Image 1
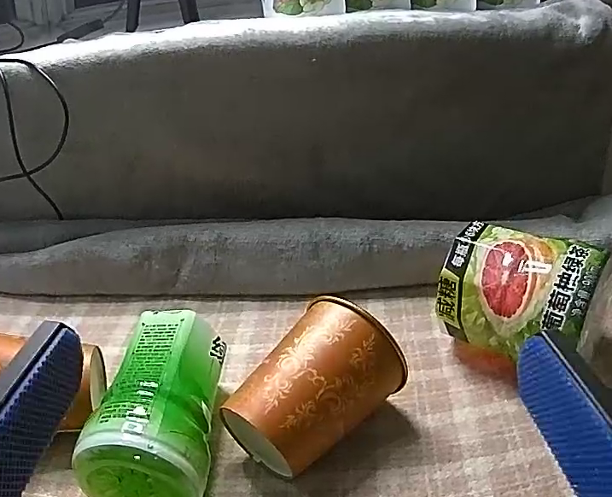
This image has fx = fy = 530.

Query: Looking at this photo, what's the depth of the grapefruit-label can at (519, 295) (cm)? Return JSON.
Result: {"value_cm": 27.7}
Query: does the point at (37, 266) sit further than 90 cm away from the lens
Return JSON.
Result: {"value": false}
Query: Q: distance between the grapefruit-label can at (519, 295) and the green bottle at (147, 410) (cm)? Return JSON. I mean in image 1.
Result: {"value_cm": 20.4}
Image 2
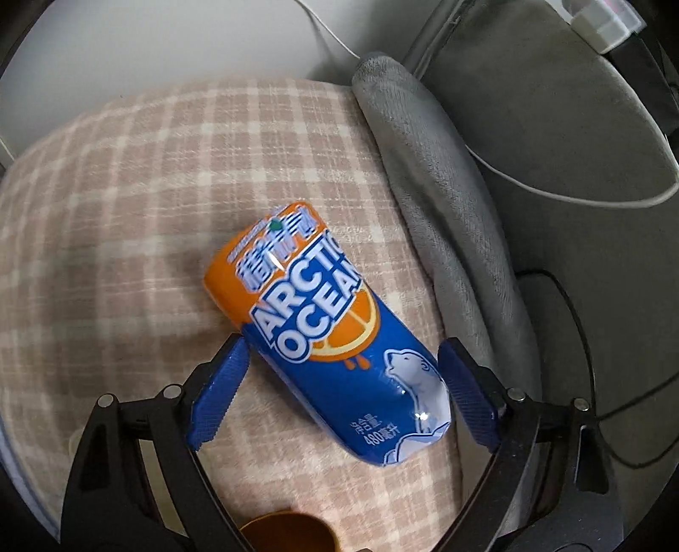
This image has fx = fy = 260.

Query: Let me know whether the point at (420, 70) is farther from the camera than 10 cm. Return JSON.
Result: {"value": true}
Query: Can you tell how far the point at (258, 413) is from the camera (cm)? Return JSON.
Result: {"value_cm": 12.8}
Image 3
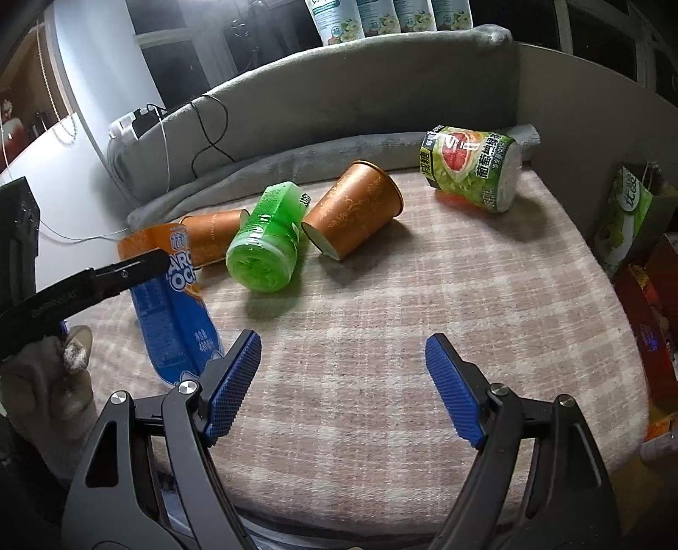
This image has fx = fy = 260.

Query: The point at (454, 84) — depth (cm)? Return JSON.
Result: {"value_cm": 27.7}
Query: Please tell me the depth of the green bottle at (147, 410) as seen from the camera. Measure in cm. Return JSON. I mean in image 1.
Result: {"value_cm": 23.2}
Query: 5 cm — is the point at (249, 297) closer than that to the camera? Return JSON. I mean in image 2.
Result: {"value": false}
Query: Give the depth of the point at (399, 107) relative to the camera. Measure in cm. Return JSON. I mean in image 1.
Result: {"value_cm": 38.5}
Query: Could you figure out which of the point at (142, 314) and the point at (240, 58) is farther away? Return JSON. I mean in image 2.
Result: {"value": "point at (240, 58)"}
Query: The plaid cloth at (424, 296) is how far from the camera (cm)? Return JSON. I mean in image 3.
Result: {"value_cm": 20.4}
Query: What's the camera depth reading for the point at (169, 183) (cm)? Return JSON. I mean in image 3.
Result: {"value_cm": 45.8}
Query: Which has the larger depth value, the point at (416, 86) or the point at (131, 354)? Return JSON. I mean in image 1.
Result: {"value": "point at (416, 86)"}
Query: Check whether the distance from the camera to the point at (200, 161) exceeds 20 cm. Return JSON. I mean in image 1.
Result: {"value": true}
